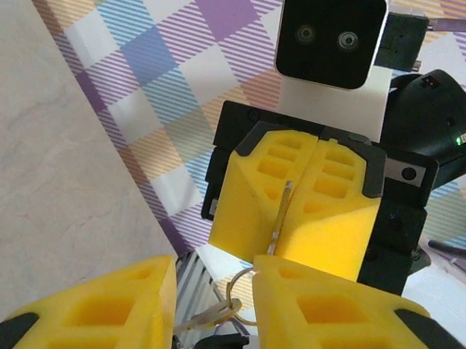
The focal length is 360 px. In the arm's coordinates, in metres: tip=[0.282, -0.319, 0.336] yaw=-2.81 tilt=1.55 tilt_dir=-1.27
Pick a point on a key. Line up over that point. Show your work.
Key: at (285, 210)
Where the gripper would land: left of the image
Error right in the image: about 0.001 m
Error up in the image: about 0.013 m
Image right, in the arm's axes = (cos(yaw), sin(yaw)) = (cos(-2.81), sin(-2.81)) = (-0.946, -0.326)
Image up, in the arm's axes = (-sin(yaw), cos(yaw)) = (0.326, -0.946)
Move = error right * image right + error up * image up = 0.001 * (-0.946, -0.326) + 0.013 * (0.326, -0.946) = (0.003, -0.013) m
Target = tip + move = (0.282, -0.319) + (0.003, -0.013) = (0.285, -0.332) m
Distance to move = sqrt(0.003^2 + (-0.013)^2) = 0.013 m
Lined up before the move (within 0.02 m)? 0.013 < 0.02, so yes
